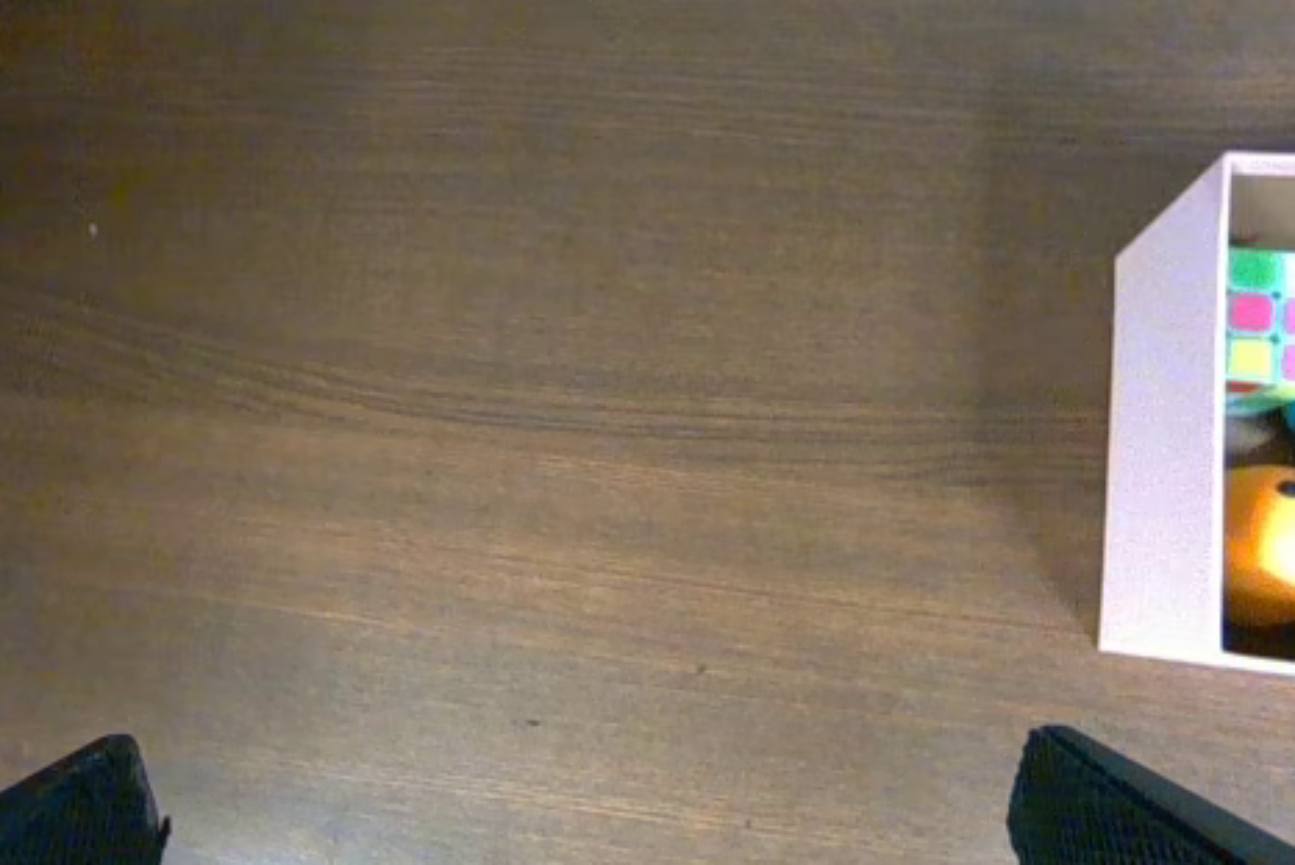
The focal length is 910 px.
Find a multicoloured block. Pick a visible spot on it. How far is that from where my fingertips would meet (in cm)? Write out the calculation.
Where the fingertips would meet: pixel (586, 779), depth ~ 9.5 cm
Multicoloured block: pixel (1279, 279), depth ~ 36.1 cm
Forward = object depth - fingertip depth = 36.1 - 9.5 = 26.6 cm
Right of the fingertips ~ 27.7 cm
Down from the fingertips ~ -10.7 cm
Distance = sqrt(forward**2 + right**2 + down**2) = sqrt(26.6**2 + 27.7**2 + (-10.7)**2) = 39.9 cm
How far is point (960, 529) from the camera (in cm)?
42.2
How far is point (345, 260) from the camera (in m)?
0.499
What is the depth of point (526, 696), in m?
0.441
